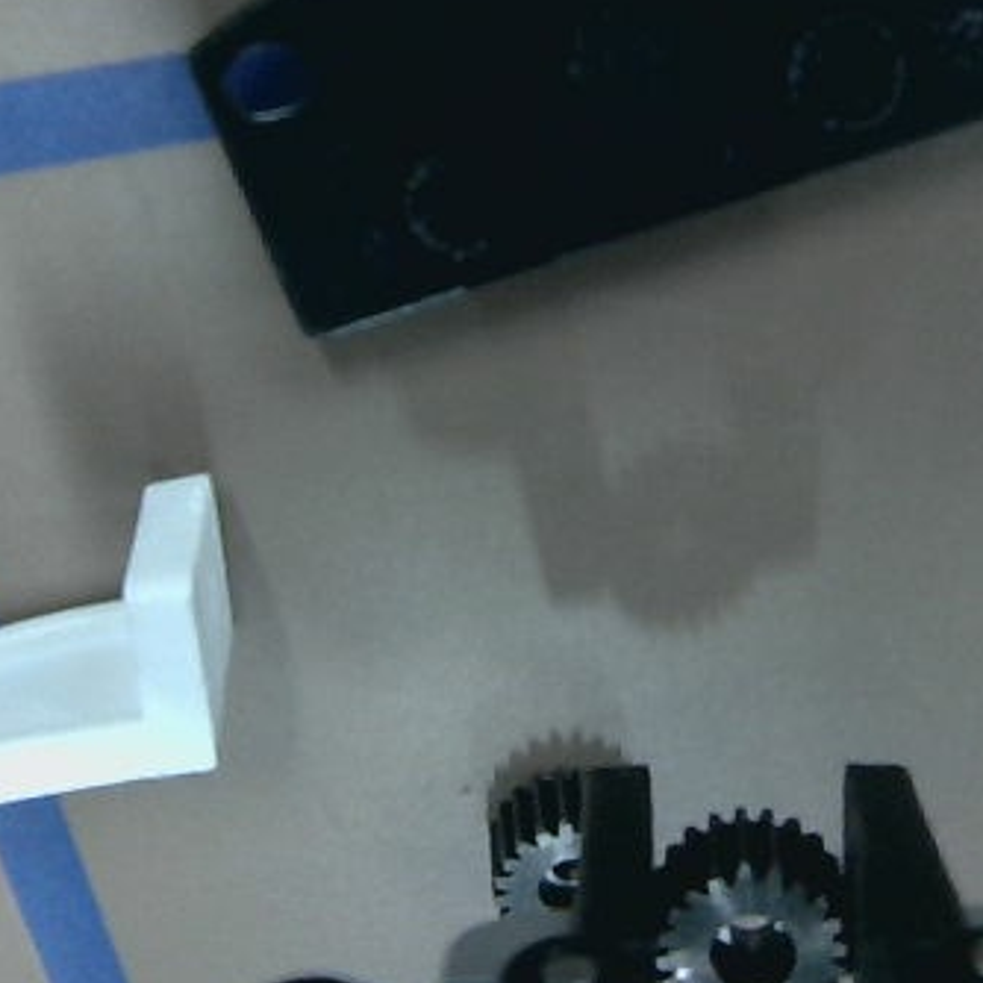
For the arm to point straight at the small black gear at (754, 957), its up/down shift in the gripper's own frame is 0.3 inches down.
